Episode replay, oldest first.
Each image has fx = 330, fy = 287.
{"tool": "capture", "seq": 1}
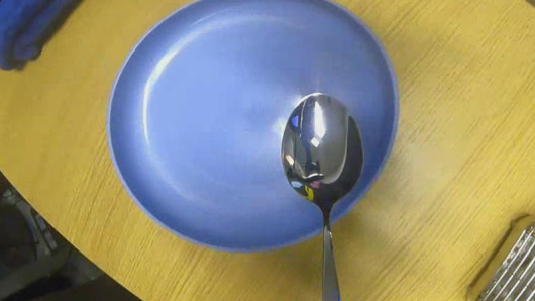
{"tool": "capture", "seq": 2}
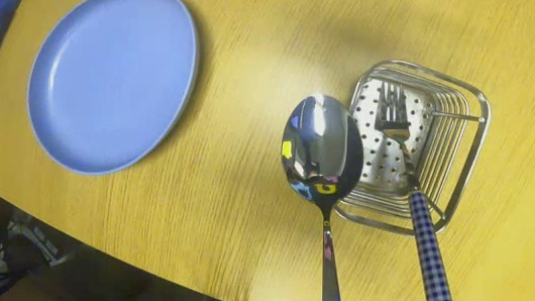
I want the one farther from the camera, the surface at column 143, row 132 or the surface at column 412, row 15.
The surface at column 143, row 132

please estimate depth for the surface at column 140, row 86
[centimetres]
29.1 cm

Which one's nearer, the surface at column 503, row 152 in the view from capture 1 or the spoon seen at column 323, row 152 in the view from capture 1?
The spoon seen at column 323, row 152 in the view from capture 1

